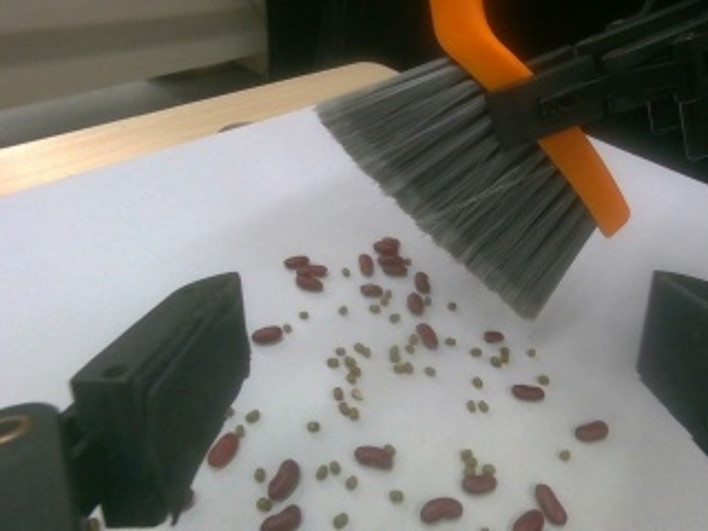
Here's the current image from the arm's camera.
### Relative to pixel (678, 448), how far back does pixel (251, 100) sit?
29.2 centimeters.

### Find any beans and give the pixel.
(392, 355)

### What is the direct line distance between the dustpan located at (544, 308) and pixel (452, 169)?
Dustpan not visible.

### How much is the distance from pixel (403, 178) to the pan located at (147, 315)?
Not visible.

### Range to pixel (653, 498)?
19.5 centimeters.

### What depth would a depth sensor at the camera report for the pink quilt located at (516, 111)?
No pink quilt in view.

